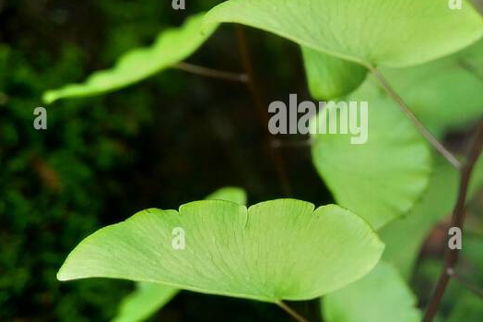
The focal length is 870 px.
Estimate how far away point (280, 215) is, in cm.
8.2
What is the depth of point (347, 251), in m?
0.081
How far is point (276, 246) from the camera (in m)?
0.082
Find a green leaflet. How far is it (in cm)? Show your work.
Location: (235, 250)
Endpoints: (68, 255), (381, 247)
Size in the image = sqrt((381 - 68)^2 + (255 - 247)^2) = 313 px
Real size: about 2.9 cm
Depth = focal length * real size / size in the image = 870 * 2.9 / 313 = 8.1 cm
